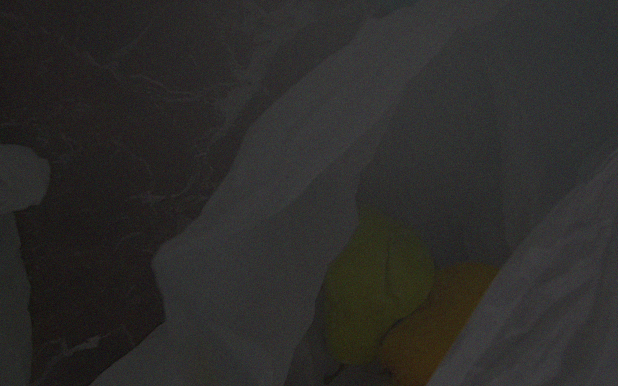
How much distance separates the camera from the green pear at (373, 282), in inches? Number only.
11.5
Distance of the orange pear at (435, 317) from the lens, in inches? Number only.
11.7
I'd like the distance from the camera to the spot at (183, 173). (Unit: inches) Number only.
12.6
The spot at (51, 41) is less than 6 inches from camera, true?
No
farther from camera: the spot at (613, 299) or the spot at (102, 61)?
spot at (102, 61)
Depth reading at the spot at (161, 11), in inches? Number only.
12.8
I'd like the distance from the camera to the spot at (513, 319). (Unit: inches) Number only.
5.8
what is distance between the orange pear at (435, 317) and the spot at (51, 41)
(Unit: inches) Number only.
10.3
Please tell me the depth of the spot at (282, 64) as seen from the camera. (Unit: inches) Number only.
13.5
